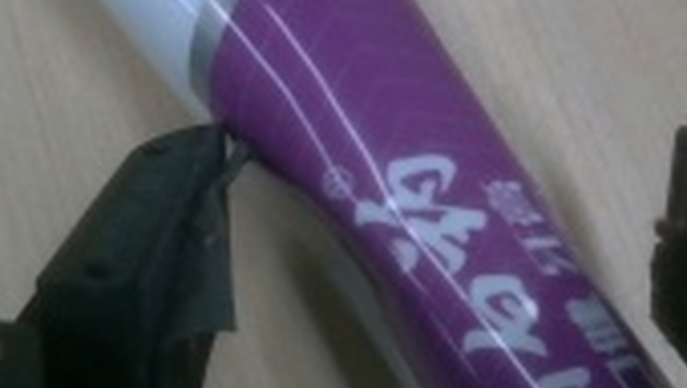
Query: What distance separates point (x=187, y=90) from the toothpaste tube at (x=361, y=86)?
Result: I get 23 mm.
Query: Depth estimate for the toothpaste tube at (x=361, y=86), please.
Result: 95 mm or so.
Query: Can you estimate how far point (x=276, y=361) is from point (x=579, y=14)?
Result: 67 mm
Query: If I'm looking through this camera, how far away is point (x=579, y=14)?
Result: It's roughly 129 mm from the lens.
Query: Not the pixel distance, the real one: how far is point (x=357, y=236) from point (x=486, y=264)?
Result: approx 14 mm
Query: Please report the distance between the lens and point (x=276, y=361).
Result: I'd estimate 122 mm.
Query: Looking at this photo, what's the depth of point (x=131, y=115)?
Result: It's 124 mm away.
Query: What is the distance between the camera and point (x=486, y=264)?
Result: About 92 mm.
